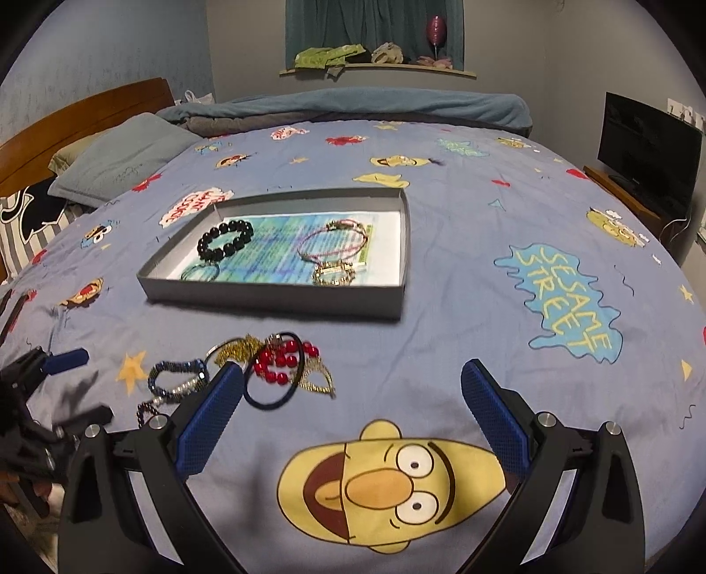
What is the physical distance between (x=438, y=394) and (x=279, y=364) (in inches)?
4.33

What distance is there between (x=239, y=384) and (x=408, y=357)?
4.59 inches

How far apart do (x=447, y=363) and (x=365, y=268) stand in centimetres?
12.6

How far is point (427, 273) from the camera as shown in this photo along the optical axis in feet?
0.82

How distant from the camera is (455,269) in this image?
253 mm

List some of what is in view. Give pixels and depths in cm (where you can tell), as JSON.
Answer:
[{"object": "blue cartoon-print cover", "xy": [485, 309], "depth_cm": 21.1}, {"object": "wooden headboard", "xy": [80, 110]}, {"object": "folded blanket", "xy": [353, 103], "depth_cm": 97.5}, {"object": "pink bangle", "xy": [333, 241]}, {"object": "TV", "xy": [646, 149]}, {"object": "black bead bracelet", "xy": [224, 241]}]

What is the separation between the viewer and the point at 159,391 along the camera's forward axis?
0.18 meters

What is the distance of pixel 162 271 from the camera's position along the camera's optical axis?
0.933 feet

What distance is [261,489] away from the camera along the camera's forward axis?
125 mm

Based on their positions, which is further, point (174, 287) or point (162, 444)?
point (174, 287)

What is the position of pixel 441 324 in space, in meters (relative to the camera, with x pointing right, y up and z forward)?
(0.072, -0.027, 0.204)

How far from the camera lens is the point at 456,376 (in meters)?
0.17

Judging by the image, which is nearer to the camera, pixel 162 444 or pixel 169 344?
pixel 162 444

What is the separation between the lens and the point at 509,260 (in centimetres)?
25.6

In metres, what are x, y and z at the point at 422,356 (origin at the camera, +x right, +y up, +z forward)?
(0.051, -0.046, 0.181)

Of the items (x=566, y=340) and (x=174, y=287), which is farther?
(x=174, y=287)

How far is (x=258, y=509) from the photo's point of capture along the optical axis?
0.12 metres

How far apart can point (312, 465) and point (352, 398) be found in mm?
50
